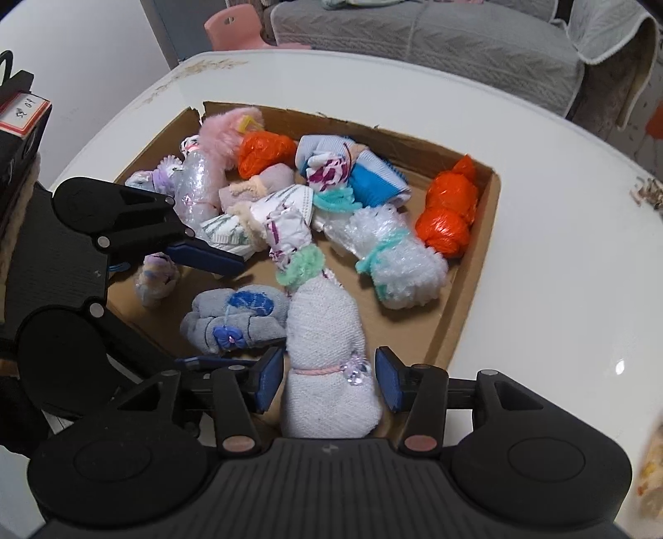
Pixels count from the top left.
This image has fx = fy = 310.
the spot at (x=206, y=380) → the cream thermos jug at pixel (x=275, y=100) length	cream thermos jug not found
the spot at (x=346, y=223) depth estimate	17.6 cm
lens-to-spot at (x=408, y=269) distance	15.2 cm
